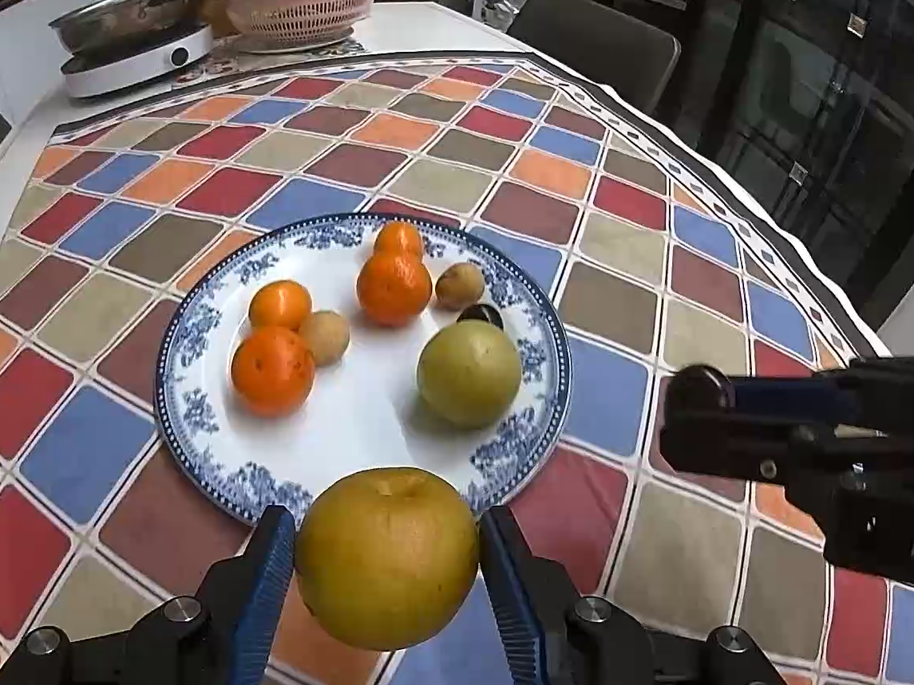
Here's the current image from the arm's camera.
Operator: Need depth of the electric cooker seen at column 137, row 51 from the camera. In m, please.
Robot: about 0.490 m
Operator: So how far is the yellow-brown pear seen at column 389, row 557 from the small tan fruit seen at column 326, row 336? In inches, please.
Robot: about 6.2 in
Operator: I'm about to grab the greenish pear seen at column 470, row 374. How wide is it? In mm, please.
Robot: about 45 mm
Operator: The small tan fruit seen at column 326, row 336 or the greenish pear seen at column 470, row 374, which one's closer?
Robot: the greenish pear
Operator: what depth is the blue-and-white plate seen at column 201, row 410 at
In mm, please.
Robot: about 229 mm
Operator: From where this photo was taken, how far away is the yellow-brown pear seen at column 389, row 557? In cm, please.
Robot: about 10.0 cm
